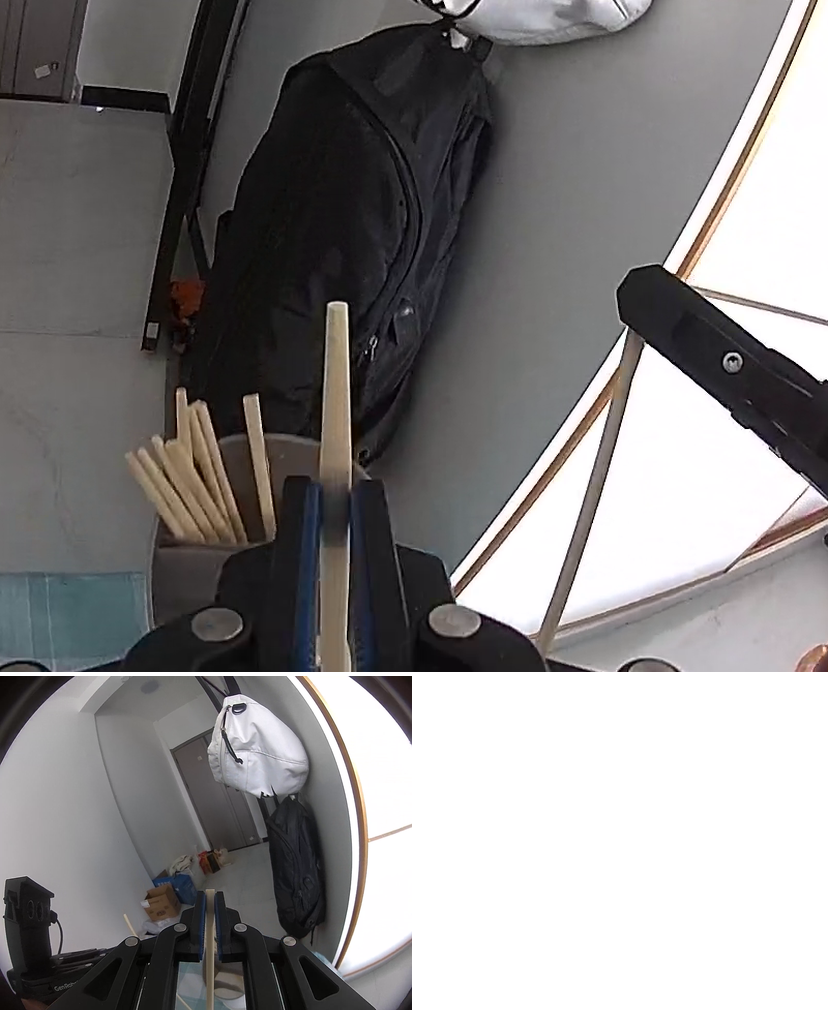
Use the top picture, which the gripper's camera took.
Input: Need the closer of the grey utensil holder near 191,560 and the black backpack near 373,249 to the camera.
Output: The grey utensil holder
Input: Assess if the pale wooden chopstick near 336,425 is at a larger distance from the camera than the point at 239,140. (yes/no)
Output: No
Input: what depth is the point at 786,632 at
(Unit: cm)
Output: 122.5 cm
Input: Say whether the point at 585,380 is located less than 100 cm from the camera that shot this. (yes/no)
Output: Yes
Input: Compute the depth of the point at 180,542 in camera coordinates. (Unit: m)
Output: 0.254 m
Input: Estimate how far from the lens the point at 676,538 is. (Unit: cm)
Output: 77.5 cm
